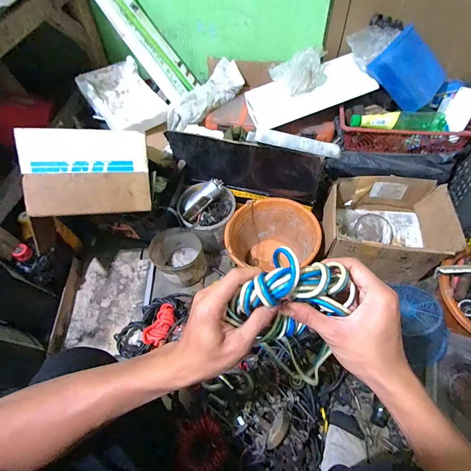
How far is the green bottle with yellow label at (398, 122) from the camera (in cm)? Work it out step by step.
Edges: (349, 121), (445, 121)
True size: about 25.5 cm
Apparent size = 445 - 349 = 96 px
Focal length: about 290 px
Depth = focal length * true size / apparent size = 290 * 25.5 / 96 = 77.0 cm
